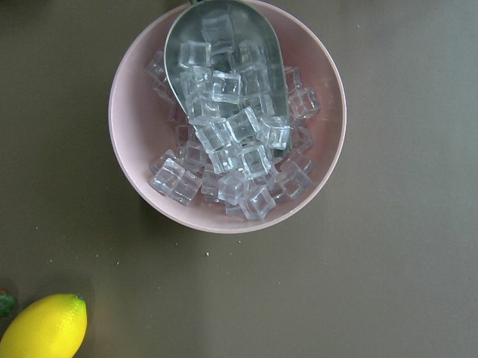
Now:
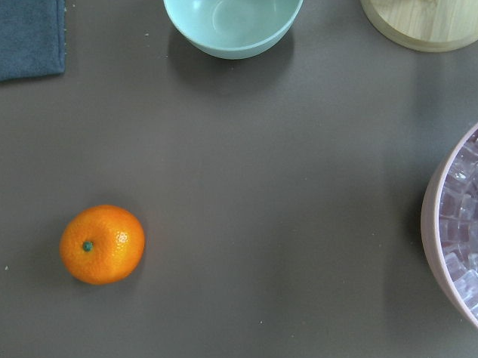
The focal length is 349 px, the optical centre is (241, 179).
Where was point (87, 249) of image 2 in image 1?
out of view
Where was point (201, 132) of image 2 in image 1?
out of view
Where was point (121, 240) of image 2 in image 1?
out of view
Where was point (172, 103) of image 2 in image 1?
out of view
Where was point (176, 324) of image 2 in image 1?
out of view
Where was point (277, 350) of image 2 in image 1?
[51, 250]
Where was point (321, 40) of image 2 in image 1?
out of view
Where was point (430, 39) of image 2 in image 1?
out of view
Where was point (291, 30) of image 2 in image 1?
out of view
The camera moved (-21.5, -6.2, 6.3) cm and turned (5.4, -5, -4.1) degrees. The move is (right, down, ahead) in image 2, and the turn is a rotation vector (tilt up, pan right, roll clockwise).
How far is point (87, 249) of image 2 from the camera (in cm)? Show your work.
Match in image 1: out of view, so can't triangulate
Estimated depth ≈ 30.2 cm
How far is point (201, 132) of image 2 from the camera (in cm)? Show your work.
Match in image 1: out of view, so can't triangulate
Estimated depth ≈ 36.8 cm
